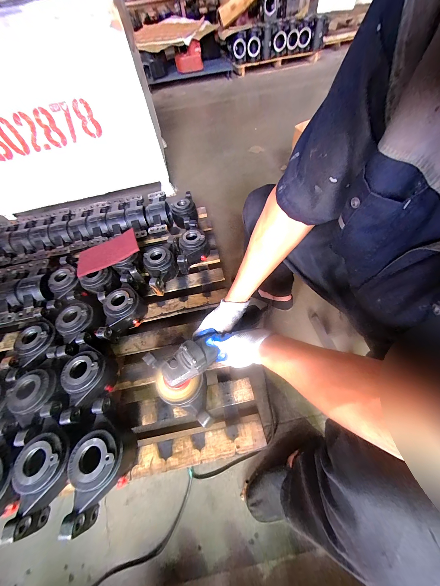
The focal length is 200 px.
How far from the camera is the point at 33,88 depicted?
82.0cm

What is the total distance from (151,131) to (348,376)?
1.487m

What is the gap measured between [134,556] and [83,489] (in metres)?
0.253

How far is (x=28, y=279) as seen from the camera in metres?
0.704

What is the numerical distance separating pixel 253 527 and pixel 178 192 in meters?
1.552

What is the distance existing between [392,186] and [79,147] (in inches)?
52.65

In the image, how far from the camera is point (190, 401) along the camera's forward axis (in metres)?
0.459

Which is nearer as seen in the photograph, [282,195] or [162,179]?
[282,195]

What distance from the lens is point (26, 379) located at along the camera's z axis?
0.517 metres

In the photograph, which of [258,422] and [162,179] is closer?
[258,422]

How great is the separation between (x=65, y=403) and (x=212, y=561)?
1.658ft

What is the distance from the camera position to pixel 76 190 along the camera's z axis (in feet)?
3.812

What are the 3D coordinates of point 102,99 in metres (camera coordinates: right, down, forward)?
(-0.532, -0.881, 0.905)

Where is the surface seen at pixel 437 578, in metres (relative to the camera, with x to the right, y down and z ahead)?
(0.145, 0.190, 0.133)

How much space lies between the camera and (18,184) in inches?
41.35

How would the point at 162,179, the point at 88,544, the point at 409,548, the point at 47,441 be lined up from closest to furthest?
the point at 409,548, the point at 47,441, the point at 88,544, the point at 162,179

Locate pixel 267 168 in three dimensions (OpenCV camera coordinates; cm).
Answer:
(35.5, -92.4, 148.0)

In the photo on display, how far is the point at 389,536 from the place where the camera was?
0.481 feet

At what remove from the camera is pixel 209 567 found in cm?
45.1

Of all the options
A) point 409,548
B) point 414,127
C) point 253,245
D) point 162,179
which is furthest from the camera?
point 162,179

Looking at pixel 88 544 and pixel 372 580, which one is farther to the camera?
pixel 88 544

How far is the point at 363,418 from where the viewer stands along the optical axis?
180 millimetres

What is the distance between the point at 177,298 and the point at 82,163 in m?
0.974
